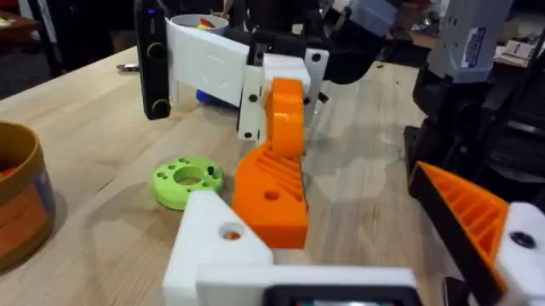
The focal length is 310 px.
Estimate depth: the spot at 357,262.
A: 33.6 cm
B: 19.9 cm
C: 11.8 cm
A
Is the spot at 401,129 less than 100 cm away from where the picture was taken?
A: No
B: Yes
B
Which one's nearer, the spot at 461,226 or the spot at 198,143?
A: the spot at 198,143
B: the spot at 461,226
B
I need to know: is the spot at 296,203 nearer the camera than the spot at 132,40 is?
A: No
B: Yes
B
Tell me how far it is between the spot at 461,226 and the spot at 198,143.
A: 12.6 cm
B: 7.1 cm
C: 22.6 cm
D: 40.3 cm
D
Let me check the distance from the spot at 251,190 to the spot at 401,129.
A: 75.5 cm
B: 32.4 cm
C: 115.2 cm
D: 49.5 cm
D
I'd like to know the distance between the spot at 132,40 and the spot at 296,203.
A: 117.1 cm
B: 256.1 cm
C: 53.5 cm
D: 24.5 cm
B
